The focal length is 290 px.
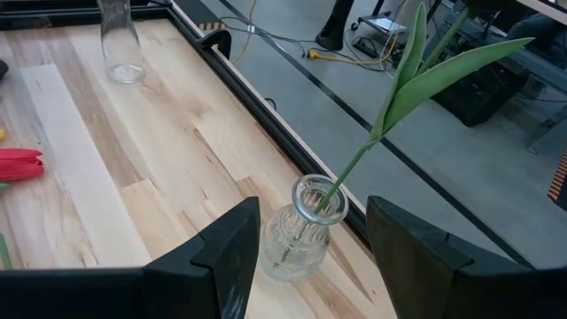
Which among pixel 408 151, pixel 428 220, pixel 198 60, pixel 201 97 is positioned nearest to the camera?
pixel 201 97

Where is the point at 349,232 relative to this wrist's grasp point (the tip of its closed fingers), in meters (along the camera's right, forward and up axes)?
(0.072, 0.273, -0.077)

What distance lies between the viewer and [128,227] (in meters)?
0.316

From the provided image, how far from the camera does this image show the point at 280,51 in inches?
92.13

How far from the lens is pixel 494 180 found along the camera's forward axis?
193.1 cm

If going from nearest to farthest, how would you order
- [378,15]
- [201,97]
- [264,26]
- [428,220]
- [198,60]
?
[201,97]
[198,60]
[428,220]
[264,26]
[378,15]

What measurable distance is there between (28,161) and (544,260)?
2205 millimetres

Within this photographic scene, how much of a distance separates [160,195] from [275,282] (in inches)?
6.77

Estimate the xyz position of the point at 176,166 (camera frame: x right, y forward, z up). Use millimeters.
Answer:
(-148, 382, -7)

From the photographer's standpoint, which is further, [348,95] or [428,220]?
[348,95]

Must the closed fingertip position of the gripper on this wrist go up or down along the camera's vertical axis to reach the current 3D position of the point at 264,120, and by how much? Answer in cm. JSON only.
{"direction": "up", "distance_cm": 8.2}

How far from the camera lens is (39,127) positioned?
0.367m

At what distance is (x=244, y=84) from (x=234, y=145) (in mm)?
129

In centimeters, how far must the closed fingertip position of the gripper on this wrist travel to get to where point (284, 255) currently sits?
18.6

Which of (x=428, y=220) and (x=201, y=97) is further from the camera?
(x=428, y=220)

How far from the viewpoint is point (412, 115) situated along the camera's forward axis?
2196 mm

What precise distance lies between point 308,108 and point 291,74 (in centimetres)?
37.9

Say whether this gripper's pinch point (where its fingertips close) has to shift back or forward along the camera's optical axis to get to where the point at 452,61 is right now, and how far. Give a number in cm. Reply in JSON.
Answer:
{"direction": "forward", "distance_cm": 5.3}

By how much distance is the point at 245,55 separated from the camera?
218.8cm

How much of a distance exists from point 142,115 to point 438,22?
287.5 cm

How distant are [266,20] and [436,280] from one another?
288.4cm

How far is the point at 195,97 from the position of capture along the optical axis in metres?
0.474

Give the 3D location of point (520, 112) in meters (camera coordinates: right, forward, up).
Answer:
(2.190, 2.664, 0.458)

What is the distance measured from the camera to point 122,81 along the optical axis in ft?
1.483

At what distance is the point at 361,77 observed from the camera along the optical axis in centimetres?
239.9

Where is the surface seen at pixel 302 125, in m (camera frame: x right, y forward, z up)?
(0.096, 1.839, 0.226)

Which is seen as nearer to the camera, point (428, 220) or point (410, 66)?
point (410, 66)
